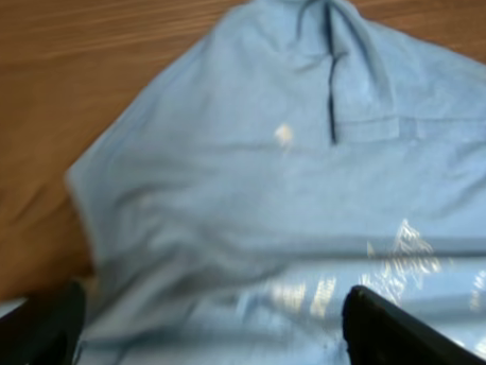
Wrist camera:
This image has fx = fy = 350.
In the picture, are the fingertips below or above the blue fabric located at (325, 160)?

below

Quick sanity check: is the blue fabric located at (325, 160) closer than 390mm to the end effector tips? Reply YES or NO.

YES

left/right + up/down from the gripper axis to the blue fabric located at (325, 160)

84mm to the right; 35mm down

